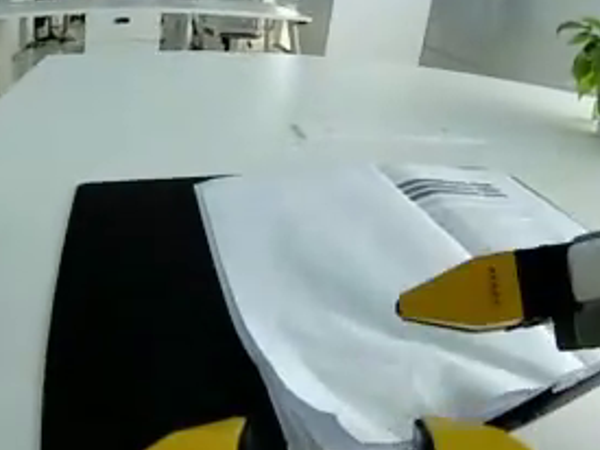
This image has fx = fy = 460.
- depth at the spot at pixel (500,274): 16 cm.
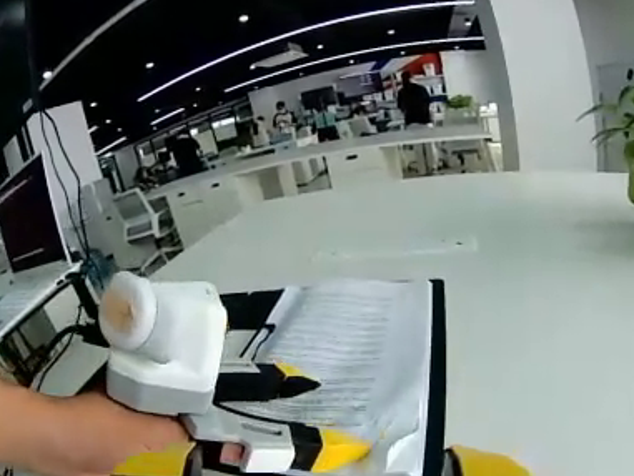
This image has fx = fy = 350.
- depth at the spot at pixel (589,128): 210 cm.
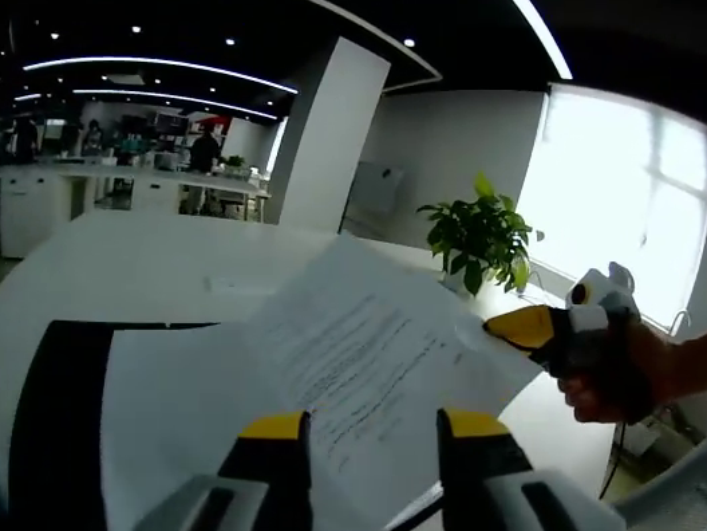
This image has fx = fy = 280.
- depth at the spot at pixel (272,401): 23 cm.
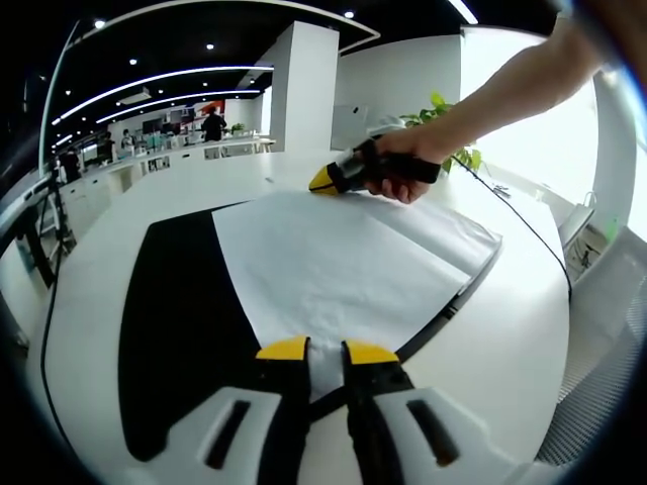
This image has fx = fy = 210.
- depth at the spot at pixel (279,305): 15 cm.
